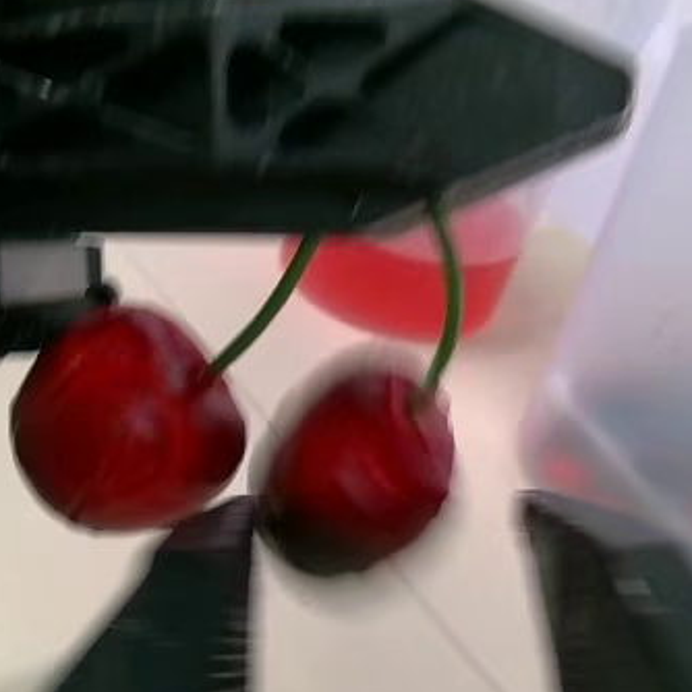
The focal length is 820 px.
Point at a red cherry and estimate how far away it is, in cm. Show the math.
Location: (123, 423)
Opposite edges: (36, 492), (205, 365)
Apparent size = √((205 - 36)² + (492 - 365)²) = 211 px
Physical size ≈ 2.5 cm
Distance = focal length · physical size / apparent size = 820 · 2.5 / 211 = 9.7 cm
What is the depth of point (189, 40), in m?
0.073
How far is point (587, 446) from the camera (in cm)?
41.4
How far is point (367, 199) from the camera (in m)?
0.076
